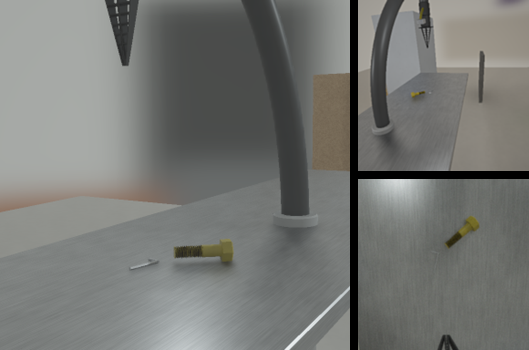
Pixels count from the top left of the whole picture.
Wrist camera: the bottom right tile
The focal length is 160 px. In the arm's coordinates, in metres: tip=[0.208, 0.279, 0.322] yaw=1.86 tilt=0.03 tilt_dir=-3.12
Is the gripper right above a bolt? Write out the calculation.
Bolt: at (463, 231)
Spot straight below the gripper: (438, 277)
Gap right in the picture ≈ 0.062 m
Gap up in the picture ≈ 0.115 m
Picture right, in the arm's axes = (cos(yaw), sin(yaw)) = (cos(1.86), sin(1.86)) = (-0.285, 0.958)
Picture up, in the arm's axes = (-sin(yaw), cos(yaw)) = (-0.958, -0.285)
Move = gap right × picture right + gap up × picture up = 0.062 × (-0.285, 0.958) + 0.115 × (-0.958, -0.285) = (-0.128, 0.027) m
Target = tip + move = (0.208, 0.279) + (-0.128, 0.027) = (0.080, 0.306) m
Length of the move = √((-0.128)² + 0.027²) = 0.131 m
Lined up (within 0.02 m)? 0.131 ≥ 0.02, so no
